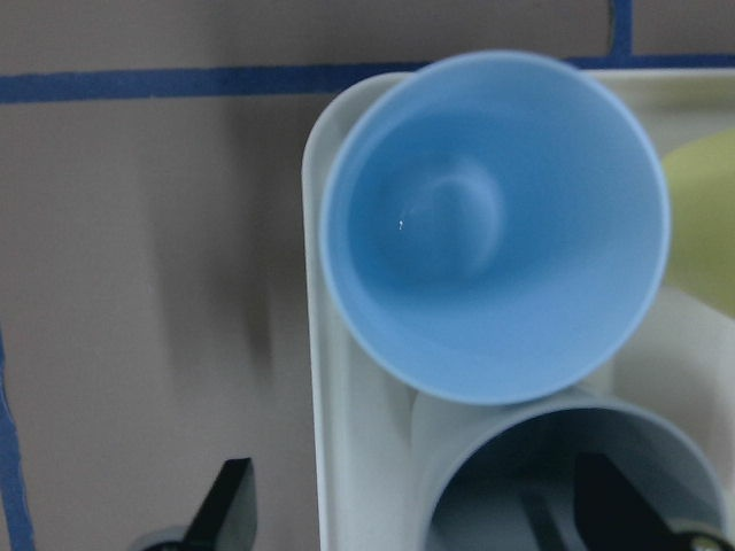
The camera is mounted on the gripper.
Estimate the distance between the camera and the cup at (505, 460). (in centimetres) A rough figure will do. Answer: approximately 21 cm
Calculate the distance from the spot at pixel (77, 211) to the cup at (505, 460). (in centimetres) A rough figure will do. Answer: approximately 19 cm
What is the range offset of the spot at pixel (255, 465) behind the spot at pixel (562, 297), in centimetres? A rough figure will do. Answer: approximately 7 cm
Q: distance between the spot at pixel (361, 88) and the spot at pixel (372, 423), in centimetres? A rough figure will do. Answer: approximately 12 cm
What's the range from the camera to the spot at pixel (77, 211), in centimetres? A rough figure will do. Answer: approximately 19 cm
